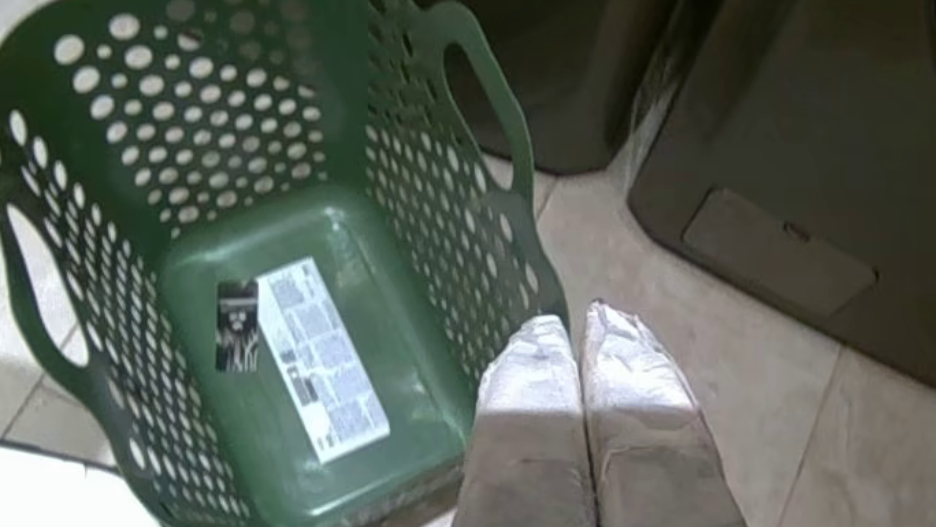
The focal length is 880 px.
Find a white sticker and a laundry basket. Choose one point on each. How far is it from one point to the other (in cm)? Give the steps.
White sticker: at (301, 327), depth ~ 86.0 cm
Laundry basket: at (247, 180), depth ~ 83.8 cm
Offset in the image plane ~ 14.8 cm
Depth offset = 86.0 - 83.8 = 2.2 cm
Straight-line distance = sqrt(offset in the image plane**2 + depth offset**2) = sqrt(14.8**2 + 2.2**2) = 15.0 cm
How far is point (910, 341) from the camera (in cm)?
84.8
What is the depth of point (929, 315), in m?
0.794
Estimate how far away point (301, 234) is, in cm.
88.6
